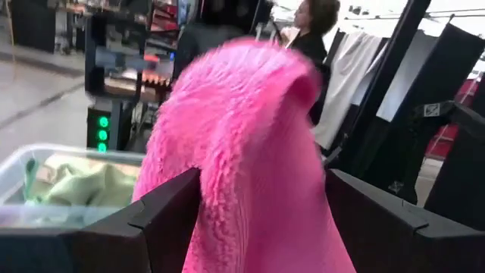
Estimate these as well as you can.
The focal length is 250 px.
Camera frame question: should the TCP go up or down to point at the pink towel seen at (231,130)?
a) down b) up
b
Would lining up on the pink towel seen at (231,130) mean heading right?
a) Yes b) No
b
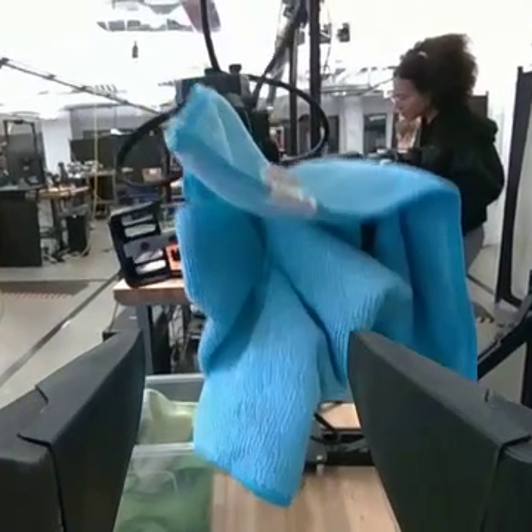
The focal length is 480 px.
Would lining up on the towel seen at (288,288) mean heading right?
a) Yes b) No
a
